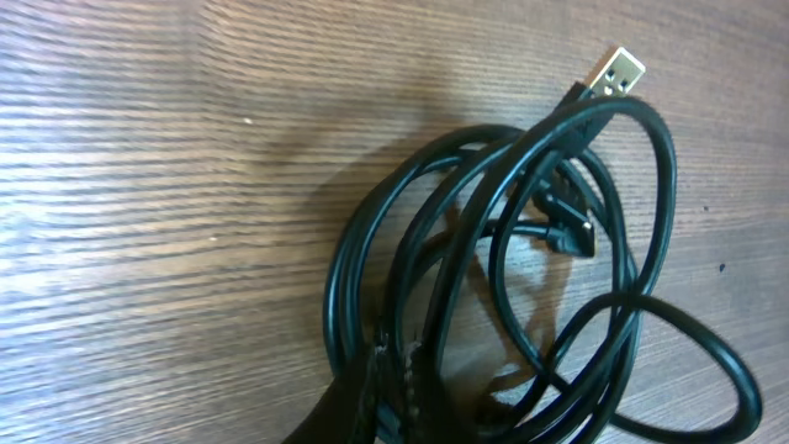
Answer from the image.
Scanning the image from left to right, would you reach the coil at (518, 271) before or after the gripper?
After
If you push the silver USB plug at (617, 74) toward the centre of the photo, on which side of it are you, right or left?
Right
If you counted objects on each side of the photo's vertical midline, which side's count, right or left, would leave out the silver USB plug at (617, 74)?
Left
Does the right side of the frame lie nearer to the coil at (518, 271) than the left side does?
Yes
